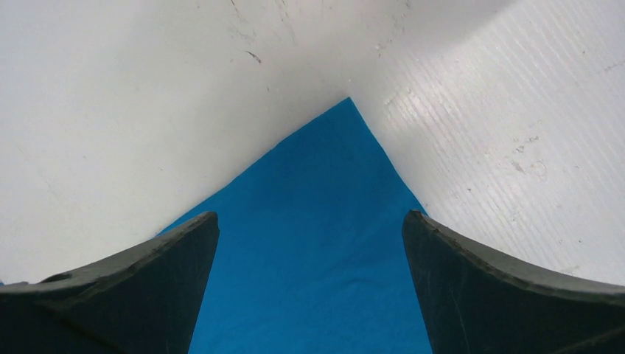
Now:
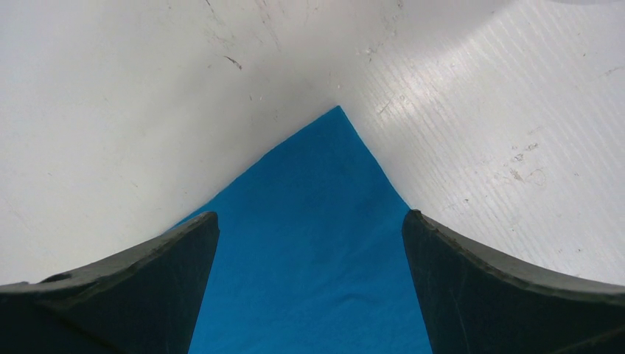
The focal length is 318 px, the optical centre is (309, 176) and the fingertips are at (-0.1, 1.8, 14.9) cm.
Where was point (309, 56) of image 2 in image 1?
[322, 51]
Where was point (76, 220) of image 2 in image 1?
[106, 200]
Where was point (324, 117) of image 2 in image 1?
[336, 108]
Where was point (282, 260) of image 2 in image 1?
[291, 243]
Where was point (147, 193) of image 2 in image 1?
[171, 176]
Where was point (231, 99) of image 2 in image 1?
[250, 90]
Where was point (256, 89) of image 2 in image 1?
[273, 81]
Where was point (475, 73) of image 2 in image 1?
[478, 68]
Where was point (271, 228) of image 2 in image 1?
[282, 212]
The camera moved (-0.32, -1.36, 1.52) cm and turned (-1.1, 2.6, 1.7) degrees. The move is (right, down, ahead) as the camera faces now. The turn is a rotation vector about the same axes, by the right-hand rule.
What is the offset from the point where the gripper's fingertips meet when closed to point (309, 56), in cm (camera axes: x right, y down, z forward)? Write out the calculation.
Same point in image 1: (322, 51)
Lens distortion: small
Corrected for the turn = (322, 51) rotated by (1.1, -2.6, -1.7) degrees = (304, 44)
Disparity in y = 44 − 56 = -12 px
Pixels from centre = 44 − 176 = -132 px
Depth = (focal length × move down − pixels from centre × move ahead) / disparity = (318 × (-1.36) − (-132) × 1.52) / (-12) = (-432.48 − (-200.64)) / (-12) = -231.84 / (-12) = 19.3 cm
Right of the camera = (x − centre x) × depth / focal length = (309 − 309) × 19.3 / 318 = 0.0 cm
Down from the camera = (y − centre y) × depth / focal length = (56 − 176) × 19.3 / 318 = -7.3 cm
Offset = (right, down, depth) − fingertips = (0.0, -7.3, 19.3) − (-0.1, 1.8, 14.9) = (0.1, -9.1, 4.4) cm
Between the fingers? no
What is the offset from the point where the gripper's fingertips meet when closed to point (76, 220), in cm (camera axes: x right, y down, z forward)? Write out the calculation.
Same point in image 1: (106, 200)
Lens distortion: small
Corrected for the turn = (106, 200) rotated by (1.1, -2.6, -1.7) degrees = (86, 201)
Disparity in y = 201 − 220 = -19 px
Pixels from centre = 201 − 176 = 25 px
Depth = (focal length × move down − pixels from centre × move ahead) / disparity = (318 × (-1.36) − 25 × 1.52) / (-19) = (-432.48 − 38) / (-19) = -470.48 / (-19) = 24.8 cm
Right of the camera ≈ -18.4 cm
Down from the camera ≈ 3.5 cm
Offset = (right, down, depth) − fingertips = (-18.4, 3.5, 24.8) − (-0.1, 1.8, 14.9) = (-18.3, 1.7, 9.9) cm
Between the fingers? no
